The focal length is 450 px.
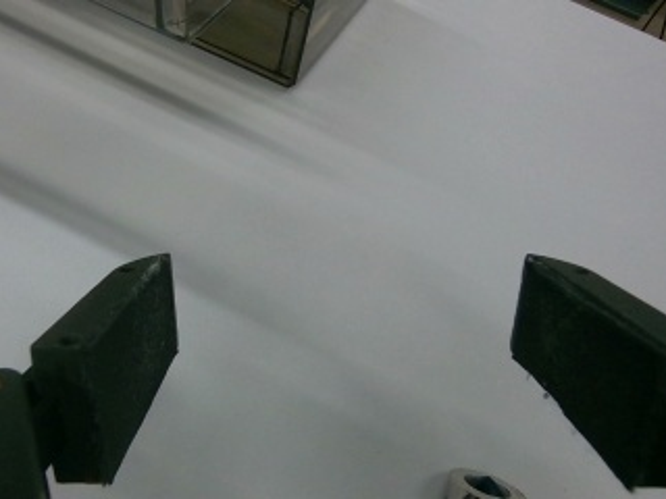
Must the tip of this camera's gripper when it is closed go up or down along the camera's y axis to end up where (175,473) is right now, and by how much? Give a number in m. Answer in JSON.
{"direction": "down", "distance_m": 0.046}

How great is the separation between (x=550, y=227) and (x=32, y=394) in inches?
7.45

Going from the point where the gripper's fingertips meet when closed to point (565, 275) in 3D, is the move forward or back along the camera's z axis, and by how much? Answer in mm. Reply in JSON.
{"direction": "back", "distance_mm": 31}

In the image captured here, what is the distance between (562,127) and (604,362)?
0.206 meters

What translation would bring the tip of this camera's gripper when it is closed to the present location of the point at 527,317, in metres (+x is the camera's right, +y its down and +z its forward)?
(0.036, 0.007, -0.022)

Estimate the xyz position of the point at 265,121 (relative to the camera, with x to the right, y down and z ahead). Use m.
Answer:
(-0.028, -0.052, 0.184)

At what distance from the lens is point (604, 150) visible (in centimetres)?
24.2

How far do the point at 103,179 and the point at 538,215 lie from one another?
17.0 cm

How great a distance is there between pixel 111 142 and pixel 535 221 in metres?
0.169

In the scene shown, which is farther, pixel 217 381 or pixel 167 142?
pixel 167 142

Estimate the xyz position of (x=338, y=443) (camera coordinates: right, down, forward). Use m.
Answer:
(0.001, 0.051, 0.118)

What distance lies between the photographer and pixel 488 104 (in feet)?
0.781

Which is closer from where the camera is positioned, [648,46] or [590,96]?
[590,96]

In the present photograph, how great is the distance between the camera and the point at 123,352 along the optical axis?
7.2 cm

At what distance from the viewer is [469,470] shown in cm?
12.2

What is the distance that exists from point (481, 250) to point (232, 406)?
0.355 feet

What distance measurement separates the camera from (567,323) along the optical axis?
0.261 feet

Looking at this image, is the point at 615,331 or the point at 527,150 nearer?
the point at 615,331

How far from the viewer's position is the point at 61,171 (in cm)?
14.3

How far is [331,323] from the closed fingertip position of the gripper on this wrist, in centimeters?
3.0

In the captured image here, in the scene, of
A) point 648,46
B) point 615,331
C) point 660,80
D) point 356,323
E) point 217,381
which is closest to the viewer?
point 615,331

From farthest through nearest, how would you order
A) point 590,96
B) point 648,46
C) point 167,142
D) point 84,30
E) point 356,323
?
point 648,46
point 590,96
point 84,30
point 167,142
point 356,323

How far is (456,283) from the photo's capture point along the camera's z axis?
0.161m

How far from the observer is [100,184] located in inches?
5.67

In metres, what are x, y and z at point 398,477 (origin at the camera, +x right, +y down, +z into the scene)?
(0.017, 0.058, 0.117)

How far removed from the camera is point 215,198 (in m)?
0.153

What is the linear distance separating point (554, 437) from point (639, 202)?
0.461 ft
